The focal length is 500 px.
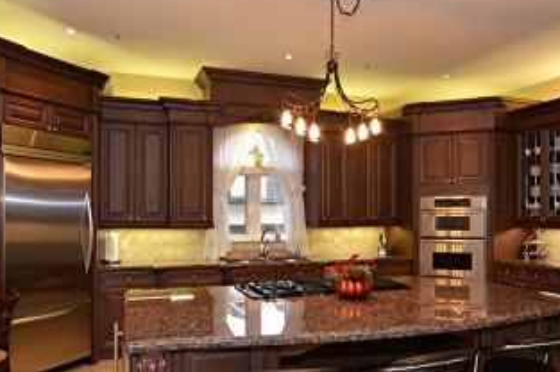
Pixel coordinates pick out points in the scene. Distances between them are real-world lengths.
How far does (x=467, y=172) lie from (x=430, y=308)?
11.7 feet

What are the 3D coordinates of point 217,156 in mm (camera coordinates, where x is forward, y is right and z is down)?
(5779, -690, -319)

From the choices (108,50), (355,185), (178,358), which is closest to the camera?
(178,358)

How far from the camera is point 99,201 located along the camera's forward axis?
17.3ft

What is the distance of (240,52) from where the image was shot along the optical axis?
512cm

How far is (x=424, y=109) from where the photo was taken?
20.1 feet

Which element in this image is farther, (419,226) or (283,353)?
(419,226)

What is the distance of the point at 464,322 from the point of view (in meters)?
2.33

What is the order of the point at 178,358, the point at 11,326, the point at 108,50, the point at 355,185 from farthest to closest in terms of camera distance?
the point at 355,185, the point at 108,50, the point at 11,326, the point at 178,358

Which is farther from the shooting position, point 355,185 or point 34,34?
point 355,185

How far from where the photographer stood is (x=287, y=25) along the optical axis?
4375mm

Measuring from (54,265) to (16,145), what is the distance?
1082 mm

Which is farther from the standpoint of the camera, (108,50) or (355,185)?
(355,185)

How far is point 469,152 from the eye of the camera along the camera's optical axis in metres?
5.83

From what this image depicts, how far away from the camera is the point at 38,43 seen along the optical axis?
5017mm

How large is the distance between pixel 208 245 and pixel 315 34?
2.63 metres

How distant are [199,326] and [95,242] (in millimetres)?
3130

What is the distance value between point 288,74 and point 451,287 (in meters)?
3.29

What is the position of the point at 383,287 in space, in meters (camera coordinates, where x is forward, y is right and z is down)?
(3.38, 0.72, 0.70)

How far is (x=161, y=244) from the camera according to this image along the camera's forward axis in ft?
18.9

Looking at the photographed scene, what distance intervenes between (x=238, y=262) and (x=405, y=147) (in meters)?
2.62

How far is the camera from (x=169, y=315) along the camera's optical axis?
2588 mm

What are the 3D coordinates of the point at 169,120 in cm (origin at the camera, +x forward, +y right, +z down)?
(559, -118, -69)
